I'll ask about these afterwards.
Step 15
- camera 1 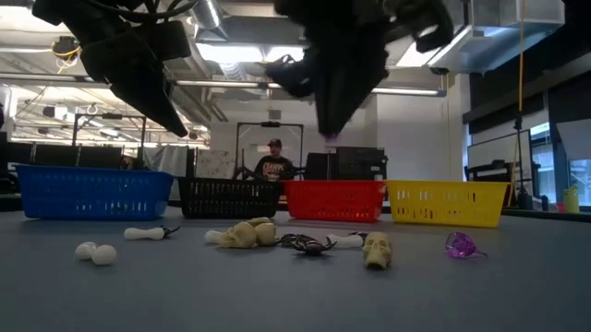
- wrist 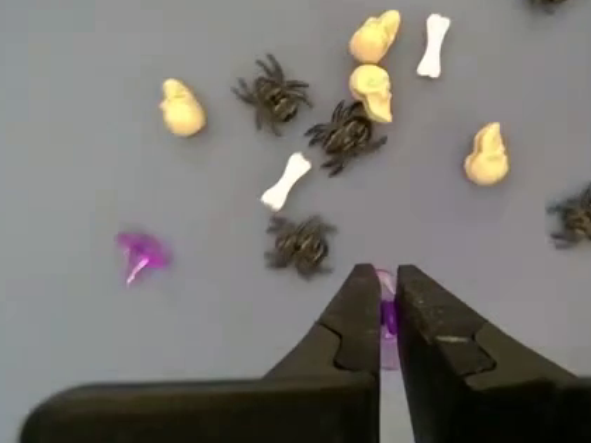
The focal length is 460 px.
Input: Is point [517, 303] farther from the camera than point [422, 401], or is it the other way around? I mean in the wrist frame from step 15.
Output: Point [517, 303]
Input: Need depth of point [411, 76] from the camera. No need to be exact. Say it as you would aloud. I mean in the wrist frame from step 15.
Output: Nineteen centimetres
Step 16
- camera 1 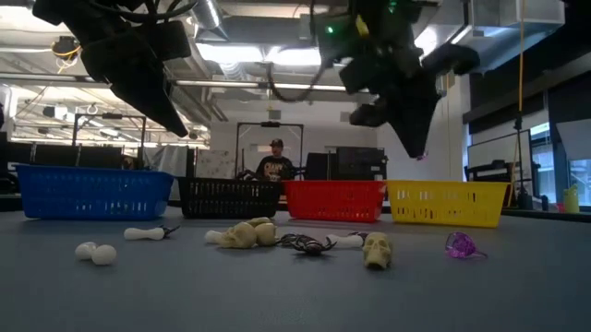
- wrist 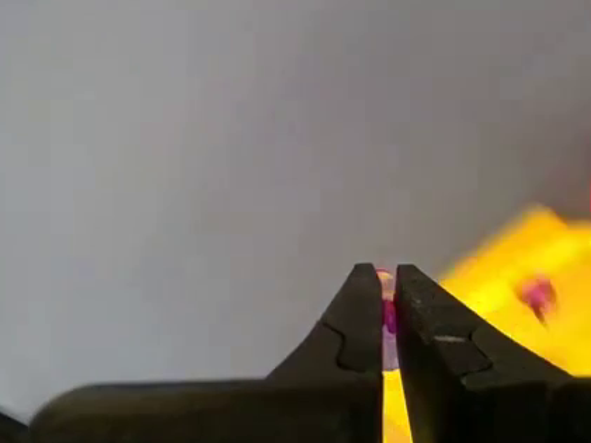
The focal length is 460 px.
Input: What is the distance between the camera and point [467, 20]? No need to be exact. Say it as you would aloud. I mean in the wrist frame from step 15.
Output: Eighteen centimetres
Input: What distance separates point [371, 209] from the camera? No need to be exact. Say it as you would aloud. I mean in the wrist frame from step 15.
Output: Nineteen centimetres
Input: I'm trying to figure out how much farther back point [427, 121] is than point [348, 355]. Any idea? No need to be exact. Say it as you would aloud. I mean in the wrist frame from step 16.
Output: Eleven centimetres
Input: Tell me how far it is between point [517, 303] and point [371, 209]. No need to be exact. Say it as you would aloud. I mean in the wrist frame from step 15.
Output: Seven centimetres
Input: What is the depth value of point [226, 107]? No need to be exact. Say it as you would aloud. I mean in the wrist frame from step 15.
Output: Twenty centimetres
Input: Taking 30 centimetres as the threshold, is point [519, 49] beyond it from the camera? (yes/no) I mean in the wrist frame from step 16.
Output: No
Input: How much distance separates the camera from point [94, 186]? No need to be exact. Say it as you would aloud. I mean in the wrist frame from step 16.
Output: Twenty-three centimetres
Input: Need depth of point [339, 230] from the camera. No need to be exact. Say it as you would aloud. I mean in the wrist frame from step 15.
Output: Twenty centimetres
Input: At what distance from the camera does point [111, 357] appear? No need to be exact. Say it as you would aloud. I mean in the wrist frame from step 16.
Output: Twenty-eight centimetres
